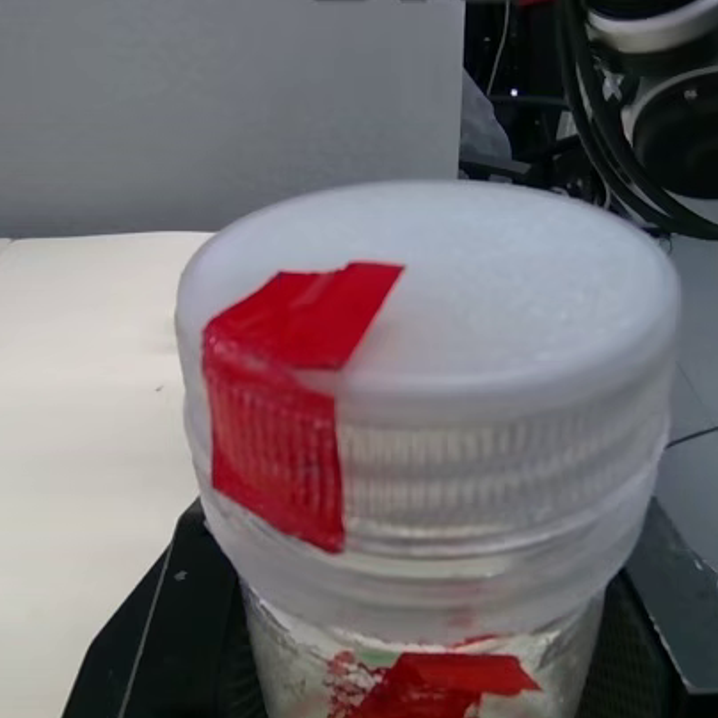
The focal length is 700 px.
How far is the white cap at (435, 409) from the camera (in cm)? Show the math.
True span ≈ 4.0 cm
Edges: (185, 409), (667, 409)
Span in the image = 667 - 185 = 482 px
Distance = focal length * true span / span in the image = 700 * 4.0 / 482 = 5.8 cm
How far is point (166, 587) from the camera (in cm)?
6.6
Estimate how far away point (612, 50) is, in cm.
25.6
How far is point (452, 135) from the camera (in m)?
0.590
